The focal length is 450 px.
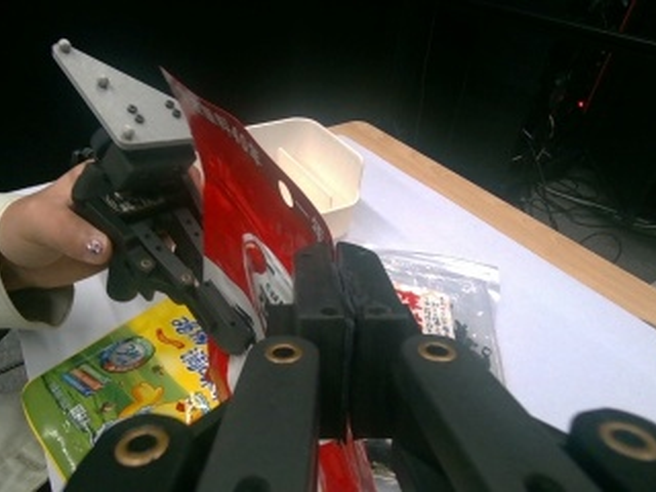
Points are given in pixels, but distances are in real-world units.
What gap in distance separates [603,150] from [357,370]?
2170 mm

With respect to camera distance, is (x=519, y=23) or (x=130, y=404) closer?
(x=130, y=404)

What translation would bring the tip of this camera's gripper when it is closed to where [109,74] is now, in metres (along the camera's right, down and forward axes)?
(-0.108, -0.091, 0.099)

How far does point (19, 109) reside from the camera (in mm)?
796

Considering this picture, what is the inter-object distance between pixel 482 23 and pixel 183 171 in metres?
1.603

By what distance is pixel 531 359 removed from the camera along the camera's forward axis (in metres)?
0.403

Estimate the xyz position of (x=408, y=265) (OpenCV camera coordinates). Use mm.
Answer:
(81, 20, 461)

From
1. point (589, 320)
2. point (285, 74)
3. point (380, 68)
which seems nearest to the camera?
point (589, 320)

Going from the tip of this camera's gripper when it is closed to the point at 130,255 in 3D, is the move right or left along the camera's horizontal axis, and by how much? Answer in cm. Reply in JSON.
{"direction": "left", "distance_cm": 10.5}

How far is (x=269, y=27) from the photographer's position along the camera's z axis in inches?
42.78

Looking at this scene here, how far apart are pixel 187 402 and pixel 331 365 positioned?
0.277 meters

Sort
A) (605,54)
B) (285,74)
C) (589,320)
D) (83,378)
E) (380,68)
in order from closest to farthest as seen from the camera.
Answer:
1. (83,378)
2. (589,320)
3. (285,74)
4. (380,68)
5. (605,54)

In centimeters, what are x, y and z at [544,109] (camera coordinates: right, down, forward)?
(86.4, -54.8, 185.1)

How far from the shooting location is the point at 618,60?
1800 mm

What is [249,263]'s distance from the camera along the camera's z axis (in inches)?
7.08

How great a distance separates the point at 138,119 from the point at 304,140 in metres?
0.351

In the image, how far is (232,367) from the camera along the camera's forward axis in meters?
0.243

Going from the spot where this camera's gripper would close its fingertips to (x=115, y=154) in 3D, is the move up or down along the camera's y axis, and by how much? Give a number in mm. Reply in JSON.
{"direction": "up", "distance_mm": 52}

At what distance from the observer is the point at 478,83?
1.659m

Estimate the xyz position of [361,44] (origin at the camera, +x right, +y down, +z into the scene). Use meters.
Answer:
(0.100, -0.611, 1.356)

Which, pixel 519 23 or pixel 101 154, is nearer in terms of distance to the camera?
pixel 101 154

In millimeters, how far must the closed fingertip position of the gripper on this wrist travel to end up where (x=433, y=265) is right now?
372

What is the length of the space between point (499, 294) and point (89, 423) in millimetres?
377

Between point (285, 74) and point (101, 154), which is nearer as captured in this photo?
point (101, 154)

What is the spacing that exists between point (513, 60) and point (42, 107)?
4.814 feet

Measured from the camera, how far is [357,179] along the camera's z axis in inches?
19.21

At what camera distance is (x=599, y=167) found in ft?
6.311
